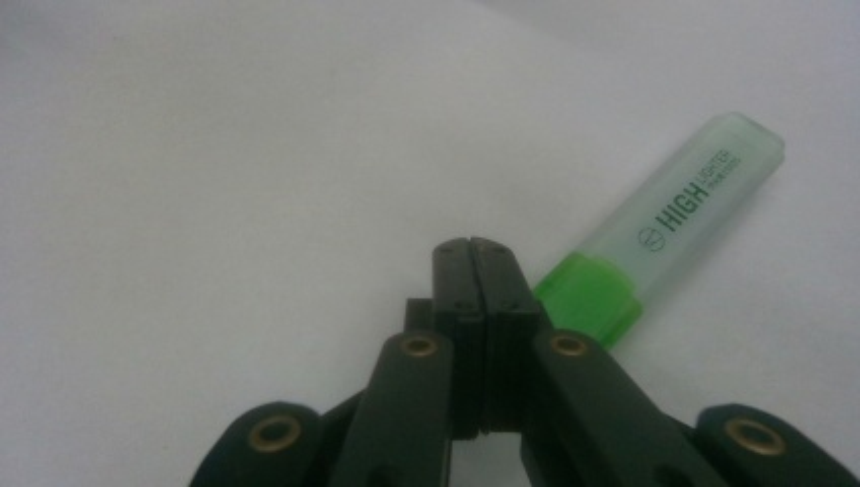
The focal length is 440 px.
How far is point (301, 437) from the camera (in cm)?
5.5
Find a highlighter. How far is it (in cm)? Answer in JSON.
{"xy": [672, 228], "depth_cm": 11.9}
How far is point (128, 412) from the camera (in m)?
0.110
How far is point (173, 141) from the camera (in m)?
0.153
